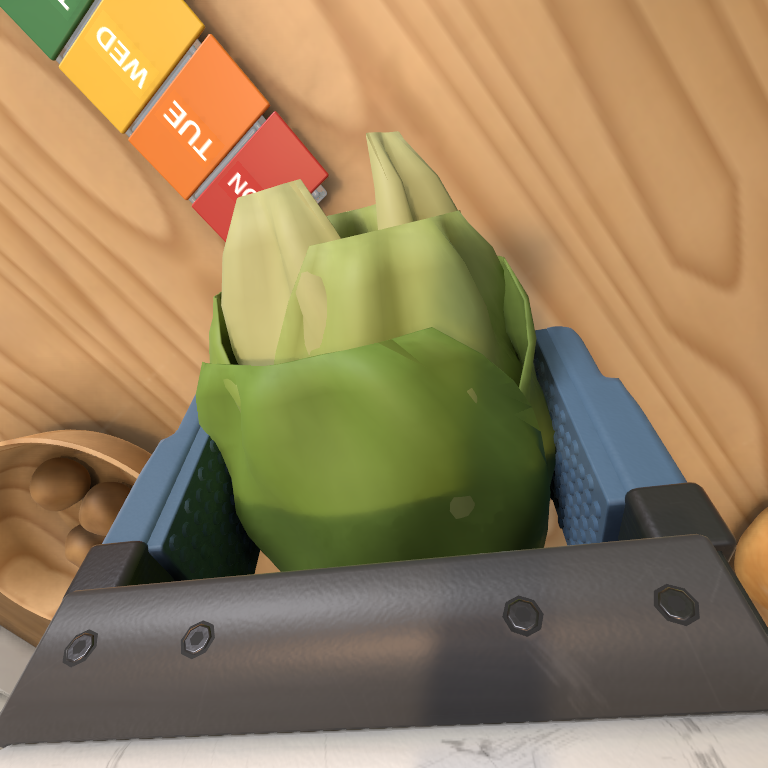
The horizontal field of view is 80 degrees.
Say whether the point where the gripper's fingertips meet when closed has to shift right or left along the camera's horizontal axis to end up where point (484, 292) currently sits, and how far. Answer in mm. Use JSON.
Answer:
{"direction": "right", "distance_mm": 20}

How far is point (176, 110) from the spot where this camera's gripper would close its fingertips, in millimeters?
163

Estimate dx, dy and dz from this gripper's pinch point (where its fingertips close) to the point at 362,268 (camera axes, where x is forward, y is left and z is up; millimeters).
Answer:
(-50, 6, 27)

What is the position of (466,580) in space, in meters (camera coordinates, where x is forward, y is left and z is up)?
(0.062, -0.011, -0.026)

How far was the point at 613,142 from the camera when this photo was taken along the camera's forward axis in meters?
0.21

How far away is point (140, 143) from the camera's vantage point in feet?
0.66

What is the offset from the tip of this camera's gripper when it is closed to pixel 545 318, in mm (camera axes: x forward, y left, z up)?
(115, -84, 41)

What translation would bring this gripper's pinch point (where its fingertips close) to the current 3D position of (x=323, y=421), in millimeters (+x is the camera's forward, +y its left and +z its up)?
(-47, 13, -1)

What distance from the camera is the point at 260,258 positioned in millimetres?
92

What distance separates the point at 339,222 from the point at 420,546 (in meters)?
0.08

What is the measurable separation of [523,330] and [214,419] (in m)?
0.07

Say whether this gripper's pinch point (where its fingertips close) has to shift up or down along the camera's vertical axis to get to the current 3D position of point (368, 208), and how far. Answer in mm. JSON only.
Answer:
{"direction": "up", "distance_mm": 52}

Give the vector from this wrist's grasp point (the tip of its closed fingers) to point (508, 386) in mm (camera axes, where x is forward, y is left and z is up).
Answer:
(-42, -22, 6)

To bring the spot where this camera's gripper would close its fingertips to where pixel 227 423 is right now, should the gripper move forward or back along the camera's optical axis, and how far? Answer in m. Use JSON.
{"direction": "back", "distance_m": 0.030}

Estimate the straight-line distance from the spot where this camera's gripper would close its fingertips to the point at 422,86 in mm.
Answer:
159

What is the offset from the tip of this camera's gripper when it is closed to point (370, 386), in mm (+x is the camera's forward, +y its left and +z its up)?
(-53, 4, 6)

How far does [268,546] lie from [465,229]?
82 mm

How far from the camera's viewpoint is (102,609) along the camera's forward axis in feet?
0.23

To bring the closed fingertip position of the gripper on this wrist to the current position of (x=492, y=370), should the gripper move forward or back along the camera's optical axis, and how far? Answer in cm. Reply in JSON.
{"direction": "back", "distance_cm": 4.5}

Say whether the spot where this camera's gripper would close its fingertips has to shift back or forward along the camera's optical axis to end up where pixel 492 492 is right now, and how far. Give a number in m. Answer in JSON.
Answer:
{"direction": "back", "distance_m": 0.040}
